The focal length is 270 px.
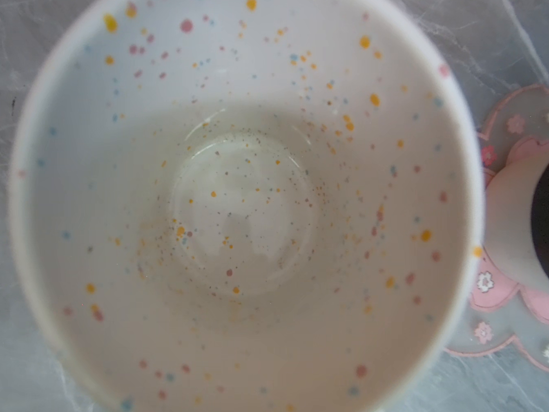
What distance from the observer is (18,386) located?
13.2cm

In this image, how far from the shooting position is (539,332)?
0.558ft

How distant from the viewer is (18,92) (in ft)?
0.455

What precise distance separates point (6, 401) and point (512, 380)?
0.278 metres

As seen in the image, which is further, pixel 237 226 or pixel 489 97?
pixel 489 97

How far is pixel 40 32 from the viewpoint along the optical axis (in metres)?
0.142

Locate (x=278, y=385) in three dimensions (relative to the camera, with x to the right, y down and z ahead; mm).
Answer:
(1, 42, 69)

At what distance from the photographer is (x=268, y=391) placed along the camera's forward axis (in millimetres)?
67

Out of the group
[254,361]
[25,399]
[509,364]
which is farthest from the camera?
[509,364]

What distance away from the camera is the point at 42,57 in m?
0.141

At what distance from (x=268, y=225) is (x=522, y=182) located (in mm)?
125

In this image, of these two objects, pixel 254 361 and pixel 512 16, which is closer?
pixel 254 361

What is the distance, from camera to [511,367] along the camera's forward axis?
16.9 centimetres

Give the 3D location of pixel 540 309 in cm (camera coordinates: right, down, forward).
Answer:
(15.0, 5.5, 17.0)

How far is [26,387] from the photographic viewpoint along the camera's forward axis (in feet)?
0.436

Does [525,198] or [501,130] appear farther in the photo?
[501,130]

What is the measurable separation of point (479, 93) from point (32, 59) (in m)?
0.255

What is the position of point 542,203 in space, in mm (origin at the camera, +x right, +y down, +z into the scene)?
(116, -1, 130)

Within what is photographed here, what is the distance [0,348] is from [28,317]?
20 mm

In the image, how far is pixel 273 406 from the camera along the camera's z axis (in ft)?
0.206

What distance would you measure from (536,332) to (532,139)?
10.3 centimetres

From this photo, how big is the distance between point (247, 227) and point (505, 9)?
19.7 cm

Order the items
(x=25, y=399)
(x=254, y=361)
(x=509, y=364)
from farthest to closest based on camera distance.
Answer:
1. (x=509, y=364)
2. (x=25, y=399)
3. (x=254, y=361)
